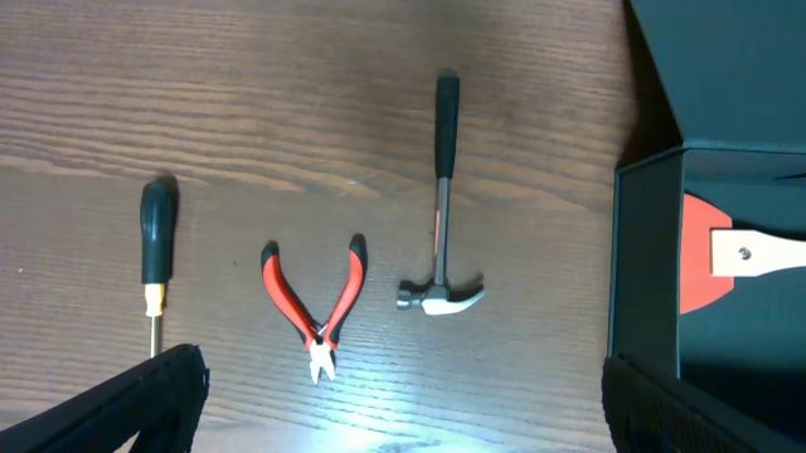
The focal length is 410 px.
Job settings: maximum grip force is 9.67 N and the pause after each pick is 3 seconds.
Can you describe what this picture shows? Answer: A screwdriver, pliers and a hammer lie on a wooden surface beside an open dark box with a red and white item inside, with black gripper jaws at the lower edges.
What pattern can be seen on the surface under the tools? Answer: It has a wavy brown wood grain.
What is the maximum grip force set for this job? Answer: 9.67 N
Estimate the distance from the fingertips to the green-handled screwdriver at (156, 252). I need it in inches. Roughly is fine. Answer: Around 11 inches
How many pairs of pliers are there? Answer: One pair
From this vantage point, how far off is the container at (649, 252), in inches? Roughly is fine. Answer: Around 10 inches
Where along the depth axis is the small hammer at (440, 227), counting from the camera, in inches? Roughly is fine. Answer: Around 12 inches
